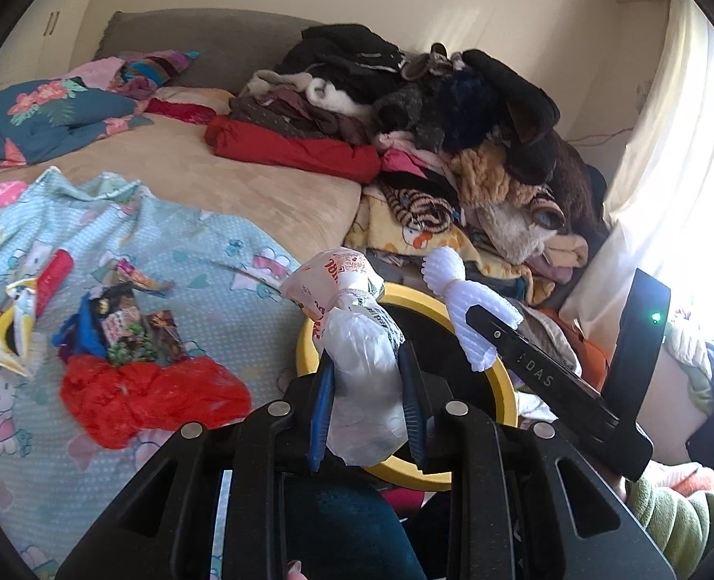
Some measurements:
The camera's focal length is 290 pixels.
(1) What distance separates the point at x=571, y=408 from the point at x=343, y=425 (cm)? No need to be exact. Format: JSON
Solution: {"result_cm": 12}
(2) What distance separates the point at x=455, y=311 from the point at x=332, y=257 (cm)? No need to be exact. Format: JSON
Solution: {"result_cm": 13}
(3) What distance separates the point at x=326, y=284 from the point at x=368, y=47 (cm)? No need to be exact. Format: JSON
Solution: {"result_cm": 113}
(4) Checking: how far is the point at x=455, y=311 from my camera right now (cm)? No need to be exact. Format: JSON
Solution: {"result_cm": 24}
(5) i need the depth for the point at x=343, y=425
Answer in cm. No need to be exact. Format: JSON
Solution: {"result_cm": 12}
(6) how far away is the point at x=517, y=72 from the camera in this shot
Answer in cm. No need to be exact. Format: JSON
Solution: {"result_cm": 115}
